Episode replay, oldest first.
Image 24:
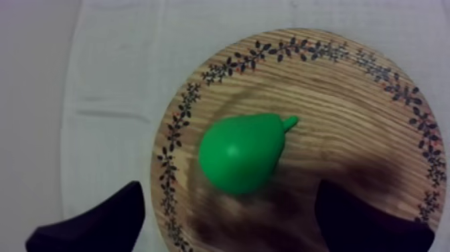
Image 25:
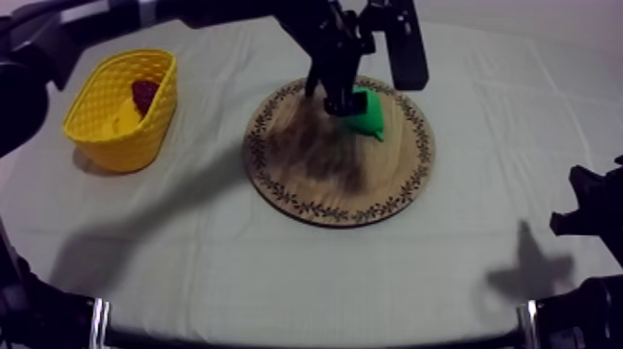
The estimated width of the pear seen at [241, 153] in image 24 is 7.2 cm.
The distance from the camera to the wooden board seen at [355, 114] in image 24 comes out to 23.1 cm.
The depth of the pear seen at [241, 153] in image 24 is 22.2 cm.
